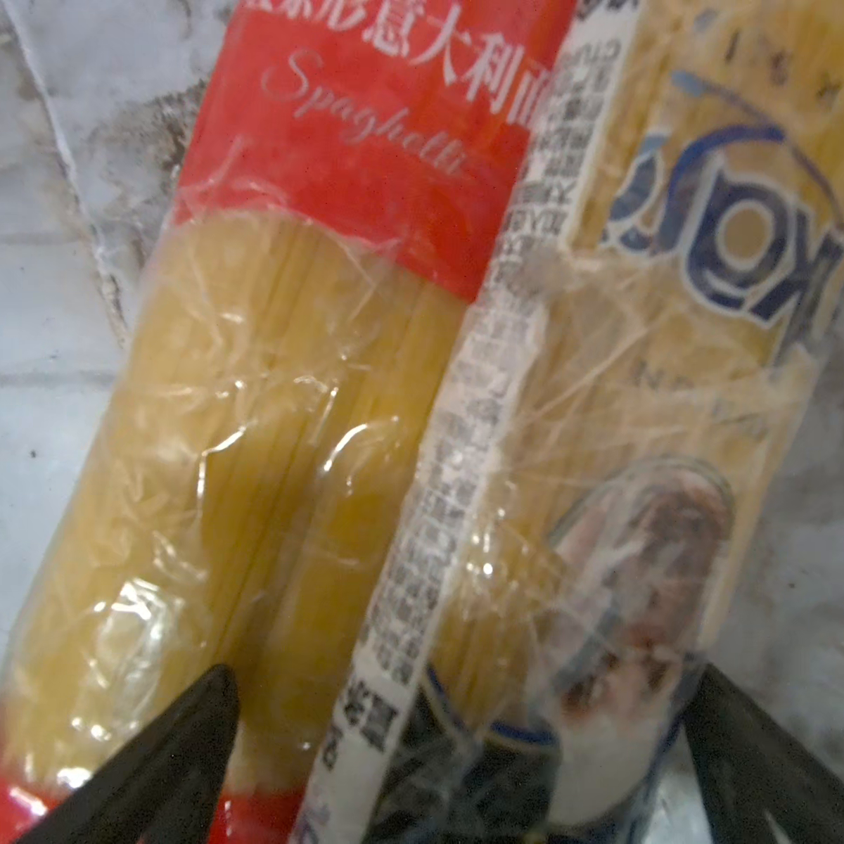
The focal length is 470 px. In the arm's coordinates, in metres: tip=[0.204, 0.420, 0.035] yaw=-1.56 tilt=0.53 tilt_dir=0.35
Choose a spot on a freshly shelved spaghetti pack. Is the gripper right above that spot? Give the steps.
Freshly shelved spaghetti pack: at (727, 133)
Going straight down, the gripper lands at: (456, 689)
Offset right in the picture ≈ 0.041 m
Offset up in the picture ≈ 0.084 m
Picture right, in the arm's axes = (cos(yaw), sin(yaw)) = (cos(-1.56), sin(-1.56)) = (0.011, -1.000)
Picture up, in the arm's axes = (-sin(yaw), cos(yaw)) = (1.000, 0.011)
Move = offset right × picture right + offset up × picture up = 0.041 × (0.011, -1.000) + 0.084 × (1.000, 0.011) = (0.084, -0.040) m
Goal = tip + move = (0.204, 0.420) + (0.084, -0.040) = (0.288, 0.380) m
Distance to move = √(0.084² + (-0.040)²) = 0.093 m
Lined up (within 0.02 m)? 0.093 ≥ 0.02, so no
